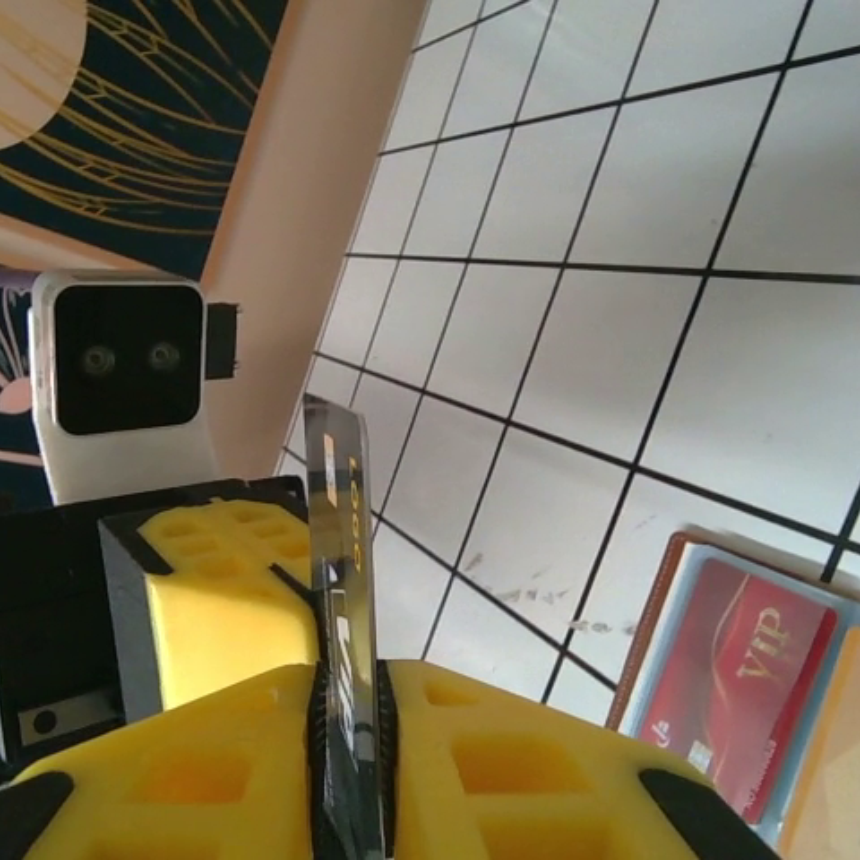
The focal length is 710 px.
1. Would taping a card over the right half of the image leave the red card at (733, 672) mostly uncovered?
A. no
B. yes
A.
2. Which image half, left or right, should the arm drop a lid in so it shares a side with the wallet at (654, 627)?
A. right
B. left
A.
